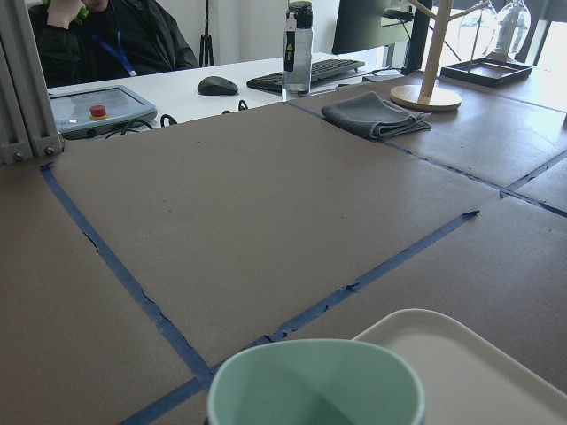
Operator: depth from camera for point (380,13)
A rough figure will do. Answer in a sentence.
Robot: The picture puts point (380,13) at a depth of 40 inches.
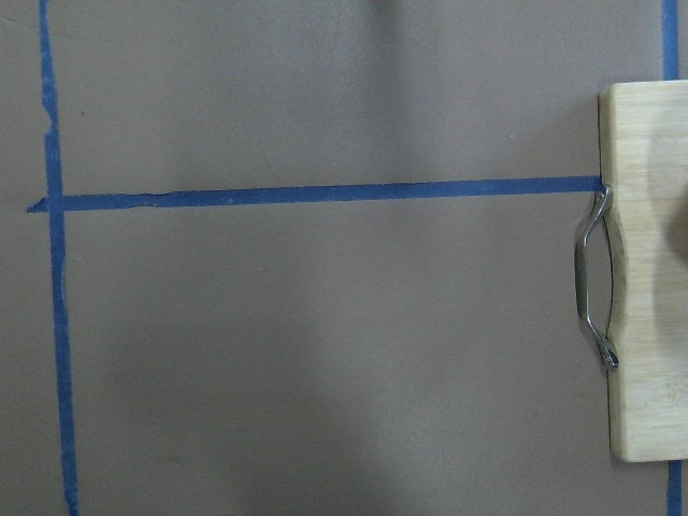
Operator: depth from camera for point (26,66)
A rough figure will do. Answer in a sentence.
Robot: The picture puts point (26,66) at a depth of 13 inches.
